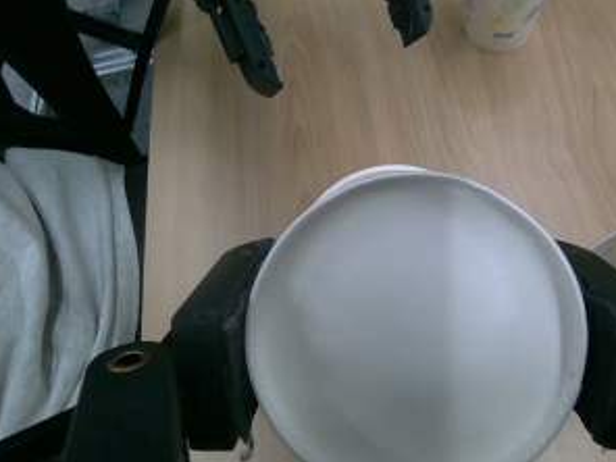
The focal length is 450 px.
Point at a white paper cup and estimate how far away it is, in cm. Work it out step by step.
Position in the image: (504, 32)
Endpoints: (467, 24), (535, 24)
Size in pixels = 535 − 467 = 68 px
Actual size ≈ 5.0 cm
Distance = focal length × actual size / size in pixels = 450 × 5.0 / 68 = 33.1 cm
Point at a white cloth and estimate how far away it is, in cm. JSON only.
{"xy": [32, 259], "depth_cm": 31.6}
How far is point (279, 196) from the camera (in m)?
0.337
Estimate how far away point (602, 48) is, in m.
0.345
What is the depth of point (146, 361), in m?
0.066
